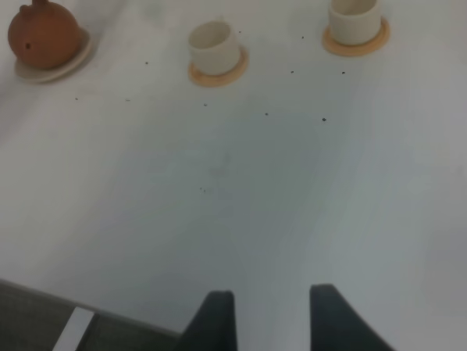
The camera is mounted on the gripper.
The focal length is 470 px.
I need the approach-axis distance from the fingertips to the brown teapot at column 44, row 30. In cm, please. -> 36.6 centimetres in the pointing direction.
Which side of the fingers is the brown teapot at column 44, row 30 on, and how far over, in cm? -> 19.3 centimetres left.
